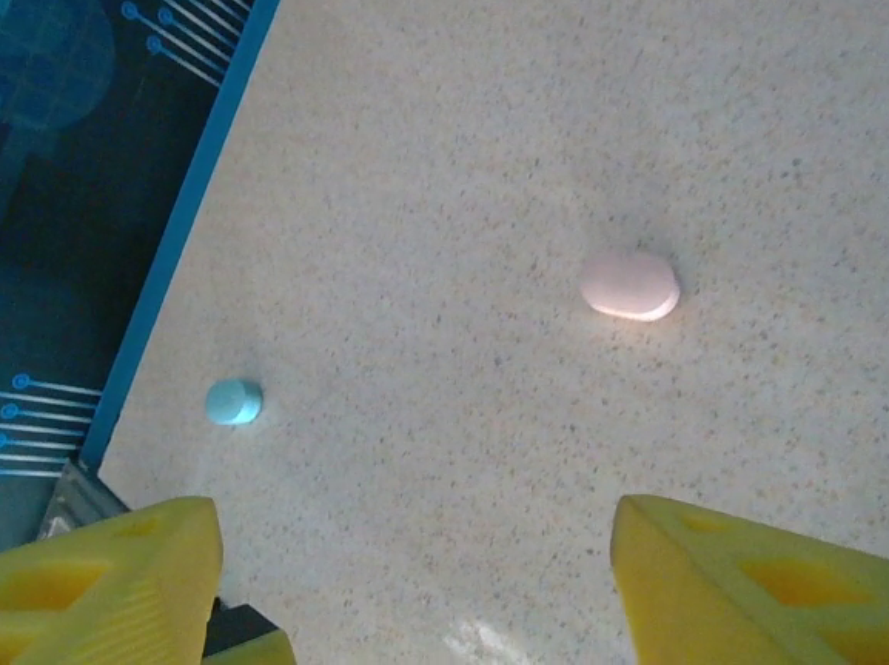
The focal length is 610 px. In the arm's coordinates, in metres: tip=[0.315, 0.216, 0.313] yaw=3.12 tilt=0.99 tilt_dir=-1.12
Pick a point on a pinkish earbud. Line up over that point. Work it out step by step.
Pinkish earbud: at (627, 284)
Spot straight below the gripper: (734, 530)
Error right in the image ≈ -0.028 m
Error up in the image ≈ 0.141 m
Image right, in the arm's axes = (cos(yaw), sin(yaw)) = (cos(3.12), sin(3.12)) = (-1.000, 0.022)
Image up, in the arm's axes = (-sin(yaw), cos(yaw)) = (-0.022, -1.000)
Move = error right * image right + error up * image up = -0.028 * (-1.000, 0.022) + 0.141 * (-0.022, -1.000) = (0.025, -0.142) m
Goal = tip + move = (0.315, 0.216) + (0.025, -0.142) = (0.340, 0.074) m
Length of the move = sqrt(0.025^2 + (-0.142)^2) = 0.144 m
Lined up to begin with (within 0.02 m)? 0.144 >= 0.02, so no
